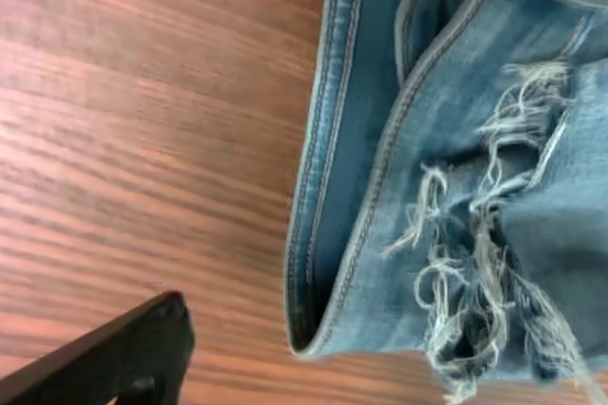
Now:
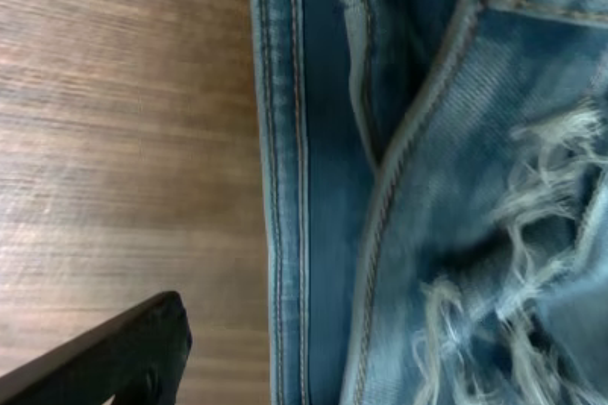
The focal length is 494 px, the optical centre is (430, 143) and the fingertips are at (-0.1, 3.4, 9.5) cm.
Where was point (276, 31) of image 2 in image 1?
out of view
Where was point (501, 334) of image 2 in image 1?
[469, 225]
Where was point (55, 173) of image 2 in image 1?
[170, 41]
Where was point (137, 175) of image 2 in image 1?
[228, 54]
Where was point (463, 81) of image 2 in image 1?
[477, 22]
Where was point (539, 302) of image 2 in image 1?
[501, 209]
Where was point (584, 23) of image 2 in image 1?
out of view
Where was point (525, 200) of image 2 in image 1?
[505, 126]
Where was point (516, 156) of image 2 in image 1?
[504, 89]
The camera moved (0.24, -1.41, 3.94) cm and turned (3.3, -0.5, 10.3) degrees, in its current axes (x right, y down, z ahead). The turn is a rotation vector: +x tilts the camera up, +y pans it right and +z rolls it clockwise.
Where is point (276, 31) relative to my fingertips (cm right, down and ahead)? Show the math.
In image 1: out of view, so can't triangulate
Estimated depth ~ 10.2 cm
Right of the camera = (x - centre x) * depth / focal length = (276 - 430) * 10.2 / 494 = -3.2 cm
Down from the camera = (y - centre y) * depth / focal length = (31 - 143) * 10.2 / 494 = -2.3 cm
Offset = (right, down, depth) - fingertips = (-3.2, -2.3, 10.2) - (-0.1, 3.4, 9.5) = (-3.1, -5.7, 0.7) cm
If I closed now, would that point be between the fingertips? no
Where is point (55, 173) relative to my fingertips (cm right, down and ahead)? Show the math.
In image 1: (170, 41)
Lens distortion: small
Without the rotation = (170, 41) rotated by (-3.3, 0.5, -10.3) degrees = (166, 118)
Shift in x = 166 - 55 = 111 px
Pixels from centre = 166 - 430 = -264 px
Depth = (focal length * move right - pixels from centre * move ahead) / shift = (494 * 0.24 - (-264) * 3.94) / 111 = (118.56 - (-1040.16)) / 111 = 1158.72 / 111 = 10.4 cm
Right of the camera = (x - centre x) * depth / focal length = (55 - 430) * 10.4 / 494 = -7.9 cm
Down from the camera = (y - centre y) * depth / focal length = (173 - 143) * 10.4 / 494 = 0.6 cm
Offset = (right, down, depth) - fingertips = (-7.9, 0.6, 10.4) - (-0.1, 3.4, 9.5) = (-7.8, -2.8, 0.9) cm
If I closed now, would that point be between the fingertips? no
